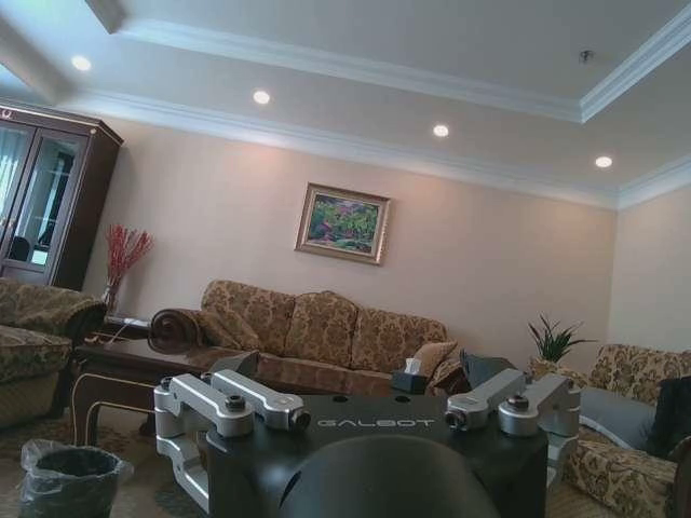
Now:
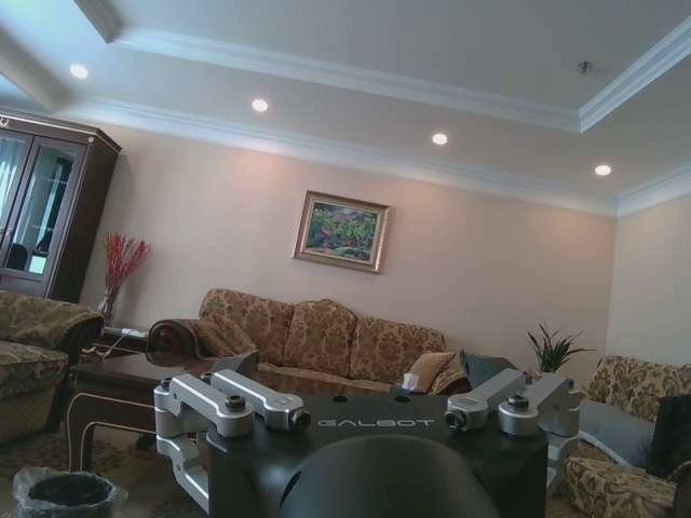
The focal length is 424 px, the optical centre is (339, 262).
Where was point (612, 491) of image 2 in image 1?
[614, 470]
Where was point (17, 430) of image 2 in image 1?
[22, 413]
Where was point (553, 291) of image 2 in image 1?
[554, 283]
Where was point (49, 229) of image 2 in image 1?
[51, 220]
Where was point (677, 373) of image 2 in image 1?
[678, 359]
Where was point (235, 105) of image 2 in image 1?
[237, 97]
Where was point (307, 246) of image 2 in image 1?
[308, 238]
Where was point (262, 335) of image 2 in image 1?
[264, 326]
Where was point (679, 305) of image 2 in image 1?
[680, 296]
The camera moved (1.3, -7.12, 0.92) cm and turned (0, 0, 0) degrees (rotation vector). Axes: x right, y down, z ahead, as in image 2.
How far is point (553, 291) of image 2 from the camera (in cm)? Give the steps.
Match in image 1: (554, 283)
Lens distortion: small
Corrected for the turn = (554, 283) rotated by (0, 0, 0) degrees = (554, 283)
Parallax in y = 283 - 291 = -8 px, too small to triangulate
Estimated depth ≈ 383.5 cm
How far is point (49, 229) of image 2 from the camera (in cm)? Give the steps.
Match in image 1: (51, 220)
Lens distortion: small
Corrected for the turn = (51, 220) rotated by (0, 0, 0) degrees = (51, 220)
Parallax in y = 220 - 229 = -9 px, too small to triangulate
Estimated depth ≈ 338.1 cm
